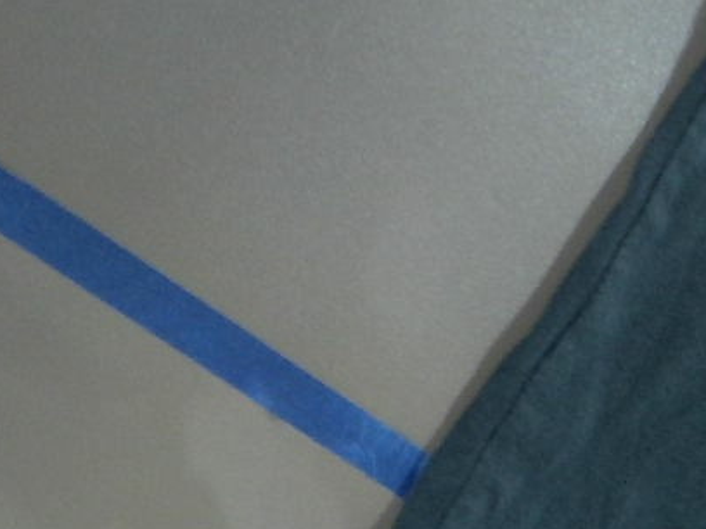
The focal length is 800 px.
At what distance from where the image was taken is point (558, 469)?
17.0 cm

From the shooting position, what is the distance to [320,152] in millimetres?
156

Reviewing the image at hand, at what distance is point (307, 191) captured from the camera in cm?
15.6

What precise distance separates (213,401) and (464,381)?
0.051 m

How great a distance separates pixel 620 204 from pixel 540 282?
0.077 feet

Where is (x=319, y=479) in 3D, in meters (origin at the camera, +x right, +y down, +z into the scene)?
(-0.007, 0.043, 0.160)

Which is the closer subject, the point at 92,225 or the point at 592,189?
the point at 92,225

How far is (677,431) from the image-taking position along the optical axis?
0.582 ft

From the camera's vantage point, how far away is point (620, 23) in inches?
6.65

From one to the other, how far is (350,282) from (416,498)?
0.046 metres

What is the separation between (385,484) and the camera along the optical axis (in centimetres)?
16.4

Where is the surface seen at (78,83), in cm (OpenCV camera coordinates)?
(-5.0, -3.3, 14.4)

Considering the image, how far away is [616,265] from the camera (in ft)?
0.562

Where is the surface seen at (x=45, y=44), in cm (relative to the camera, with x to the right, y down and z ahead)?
(-5.5, -4.0, 14.2)

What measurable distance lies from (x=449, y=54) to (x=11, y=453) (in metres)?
0.113

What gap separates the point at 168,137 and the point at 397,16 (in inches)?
1.97

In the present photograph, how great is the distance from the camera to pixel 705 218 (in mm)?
176

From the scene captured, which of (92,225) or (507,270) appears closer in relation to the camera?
(92,225)

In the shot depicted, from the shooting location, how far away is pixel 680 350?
176 millimetres

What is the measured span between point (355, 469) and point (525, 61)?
89 mm
